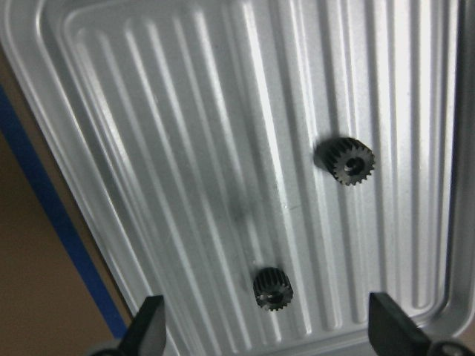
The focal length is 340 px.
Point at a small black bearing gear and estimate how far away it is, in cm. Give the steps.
Pixel: (272, 288)
Edge pixels: (265, 269), (279, 309)
Apparent size = sqrt((279 - 265)**2 + (309 - 269)**2) = 42 px
True size ~ 2.3 cm
Depth = focal length * true size / apparent size = 340 * 2.3 / 42 = 18.6 cm
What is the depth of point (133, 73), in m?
0.15
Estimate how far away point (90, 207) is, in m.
0.17
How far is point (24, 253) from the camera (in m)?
0.18
